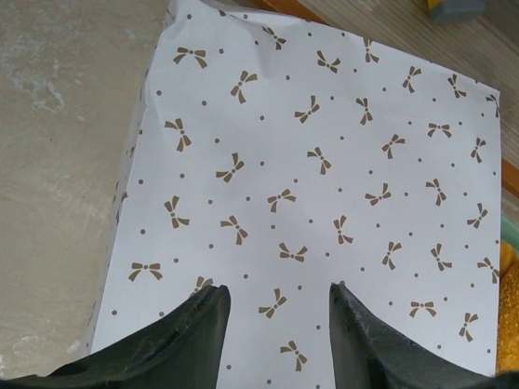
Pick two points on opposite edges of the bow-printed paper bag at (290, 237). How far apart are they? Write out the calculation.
Real size ≈ 23.6 cm
Opposite edges: (115, 207), (496, 273)
Apparent size = √((496 - 115)² + (273 - 207)²) = 387 px
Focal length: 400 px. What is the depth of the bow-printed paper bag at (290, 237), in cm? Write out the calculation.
Distance from the camera = focal length × real size / apparent size = 400 × 23.6 / 387 = 24.4 cm
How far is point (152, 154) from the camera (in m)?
0.215
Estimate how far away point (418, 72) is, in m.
0.269
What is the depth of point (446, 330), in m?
0.252
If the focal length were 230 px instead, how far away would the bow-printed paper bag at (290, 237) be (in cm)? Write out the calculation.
Distance from the camera = focal length × real size / apparent size = 230 × 23.6 / 387 = 14.0 cm
